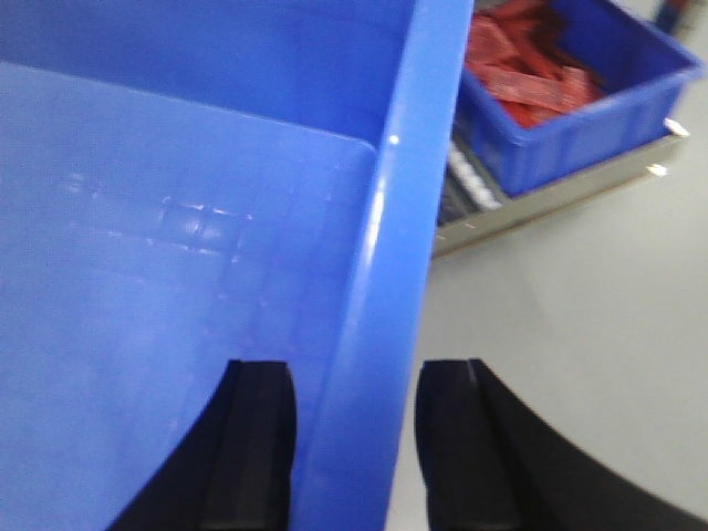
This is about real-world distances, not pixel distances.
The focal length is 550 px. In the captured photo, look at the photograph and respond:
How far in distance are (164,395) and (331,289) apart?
0.329 feet

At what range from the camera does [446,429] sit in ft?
0.301

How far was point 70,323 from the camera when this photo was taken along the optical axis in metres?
0.257

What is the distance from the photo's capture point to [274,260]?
0.288 meters

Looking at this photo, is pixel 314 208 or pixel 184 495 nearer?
pixel 184 495

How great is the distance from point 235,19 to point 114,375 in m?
0.190

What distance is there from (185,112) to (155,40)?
0.142 ft

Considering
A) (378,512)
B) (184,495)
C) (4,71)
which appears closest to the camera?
(184,495)

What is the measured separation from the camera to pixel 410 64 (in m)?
0.202

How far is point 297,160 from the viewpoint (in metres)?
0.308

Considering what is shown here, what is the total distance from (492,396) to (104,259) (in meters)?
0.235

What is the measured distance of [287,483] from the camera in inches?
3.70

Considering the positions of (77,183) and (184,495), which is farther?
(77,183)

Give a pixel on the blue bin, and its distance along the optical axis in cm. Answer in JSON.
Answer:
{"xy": [167, 221], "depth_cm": 29.1}

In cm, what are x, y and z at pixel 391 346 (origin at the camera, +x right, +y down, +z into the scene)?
(0.9, 2.4, 13.2)

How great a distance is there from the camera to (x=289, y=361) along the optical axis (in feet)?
0.964

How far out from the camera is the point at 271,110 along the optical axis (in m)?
0.315

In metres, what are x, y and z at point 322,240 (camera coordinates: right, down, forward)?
(-0.017, -0.004, 0.302)
